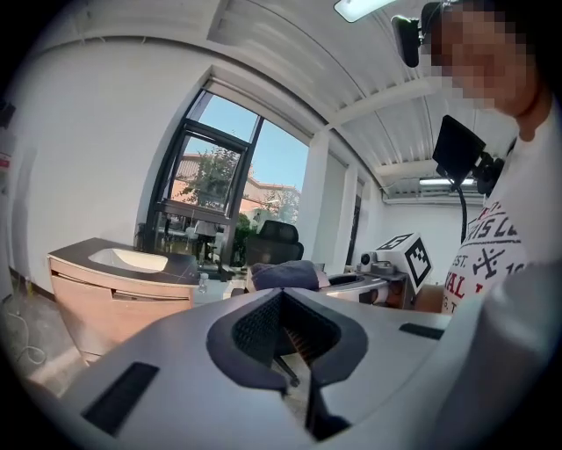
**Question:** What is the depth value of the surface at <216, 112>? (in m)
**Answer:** Somewhere near 1.22 m.

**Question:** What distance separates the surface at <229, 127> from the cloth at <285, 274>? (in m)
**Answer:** Just about 1.83 m.

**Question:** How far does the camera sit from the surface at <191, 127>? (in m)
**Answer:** The surface at <191, 127> sits about 1.04 m away.

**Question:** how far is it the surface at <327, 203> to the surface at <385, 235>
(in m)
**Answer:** Roughly 2.35 m.

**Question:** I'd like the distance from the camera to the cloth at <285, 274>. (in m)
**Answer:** Close to 0.15 m.

